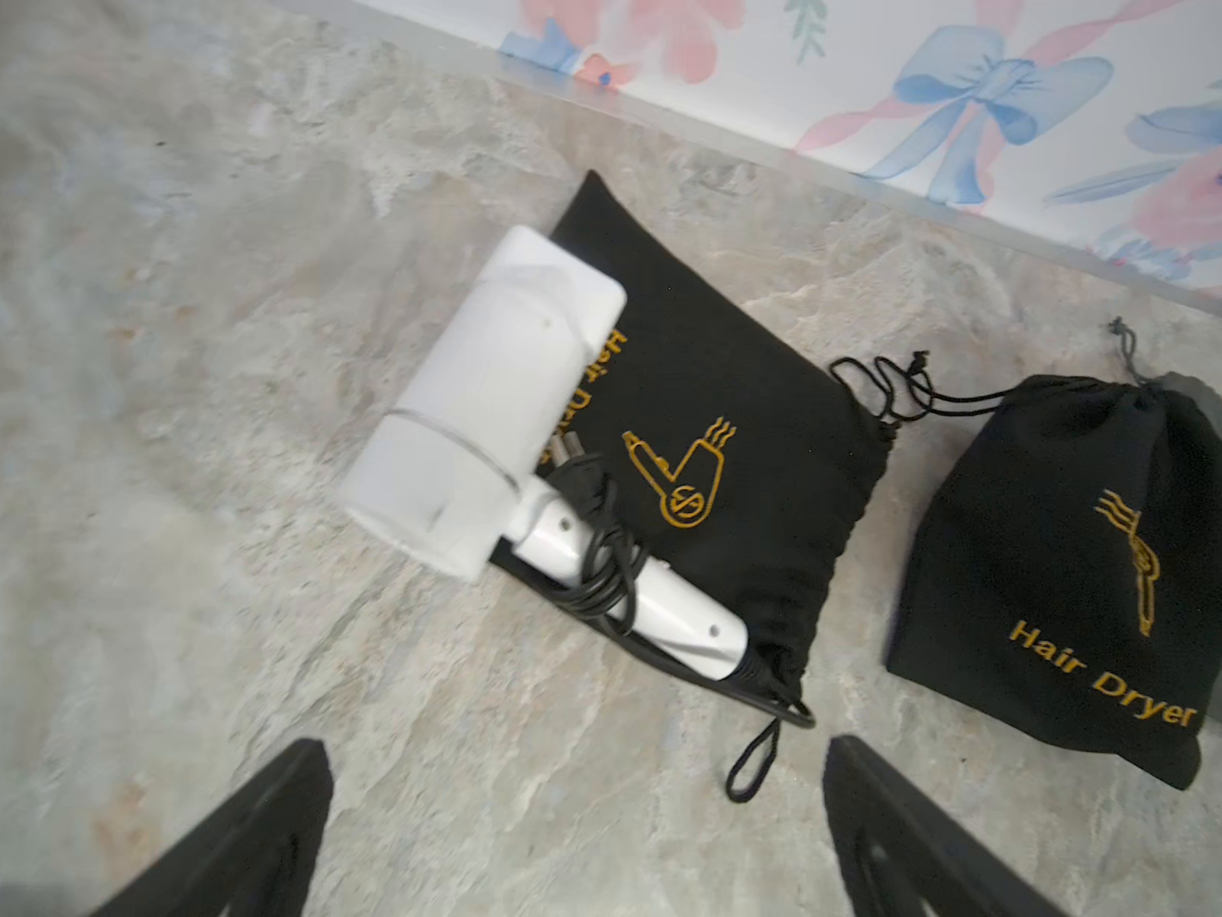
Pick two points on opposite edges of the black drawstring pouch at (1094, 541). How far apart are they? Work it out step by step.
Physical span ≈ 21.3 cm
Endpoints: (1028, 733), (1150, 382)
Span in the image = sqrt((1150 - 1028)^2 + (733 - 382)^2) = 372 px
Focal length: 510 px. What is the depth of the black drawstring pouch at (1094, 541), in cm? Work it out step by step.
Depth = focal length * physical span / span in the image = 510 * 21.3 / 372 = 29.2 cm
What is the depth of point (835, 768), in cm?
9.0
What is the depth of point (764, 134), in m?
0.398
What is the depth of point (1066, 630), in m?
0.292
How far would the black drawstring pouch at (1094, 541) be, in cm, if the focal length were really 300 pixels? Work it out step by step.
Depth = focal length * physical span / span in the image = 300 * 21.3 / 372 = 17.2 cm
